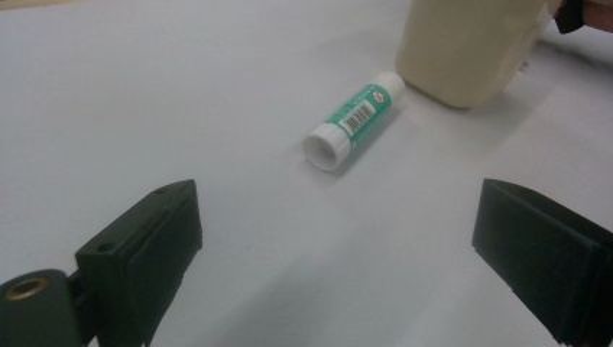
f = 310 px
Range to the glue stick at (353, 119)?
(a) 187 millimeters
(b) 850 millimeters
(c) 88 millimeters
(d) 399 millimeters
a
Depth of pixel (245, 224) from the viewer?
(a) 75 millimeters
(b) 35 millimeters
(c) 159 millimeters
c
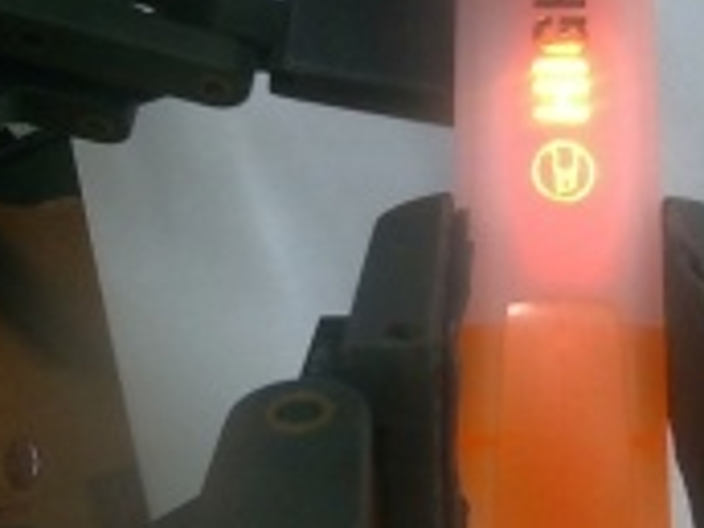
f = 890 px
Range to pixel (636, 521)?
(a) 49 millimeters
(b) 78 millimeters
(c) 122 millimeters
b
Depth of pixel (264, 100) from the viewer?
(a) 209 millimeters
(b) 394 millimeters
a
